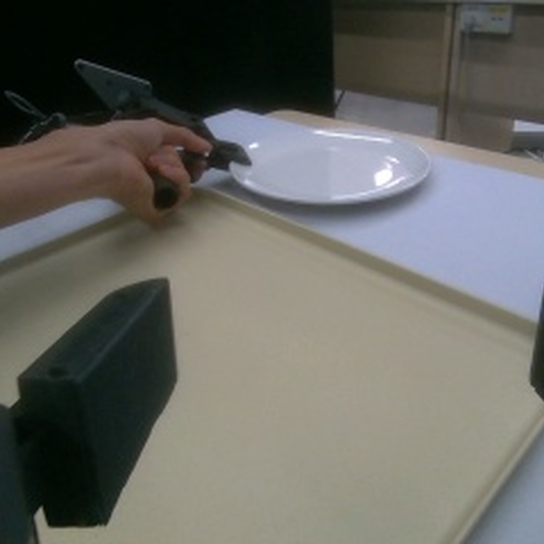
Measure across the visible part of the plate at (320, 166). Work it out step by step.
Actual size ≈ 19.7 cm
Opposite edges: (232, 166), (429, 166)
Size in the image = 429 - 232 = 197 px
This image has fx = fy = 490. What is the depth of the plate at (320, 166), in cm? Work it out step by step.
Depth = focal length * actual size / size in the image = 490 * 19.7 / 197 = 49.0 cm
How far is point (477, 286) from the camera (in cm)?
33.4
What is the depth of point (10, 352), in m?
0.31
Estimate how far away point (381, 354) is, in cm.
28.6
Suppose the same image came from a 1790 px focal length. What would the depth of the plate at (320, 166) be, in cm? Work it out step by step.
Depth = focal length * actual size / size in the image = 1790 * 19.7 / 197 = 179.0 cm
